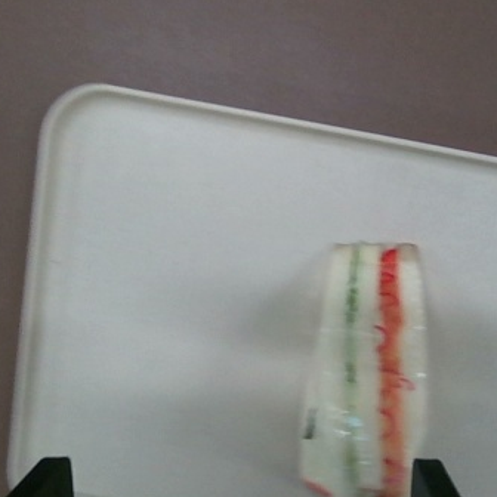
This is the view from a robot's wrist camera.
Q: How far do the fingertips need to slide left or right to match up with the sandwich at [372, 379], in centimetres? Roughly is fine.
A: Approximately 6cm right.
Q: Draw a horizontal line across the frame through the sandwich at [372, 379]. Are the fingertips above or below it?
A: In the frame, the fingertips are below the sandwich at [372, 379].
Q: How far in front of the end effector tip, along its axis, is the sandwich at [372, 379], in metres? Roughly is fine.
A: 0.15m ahead.
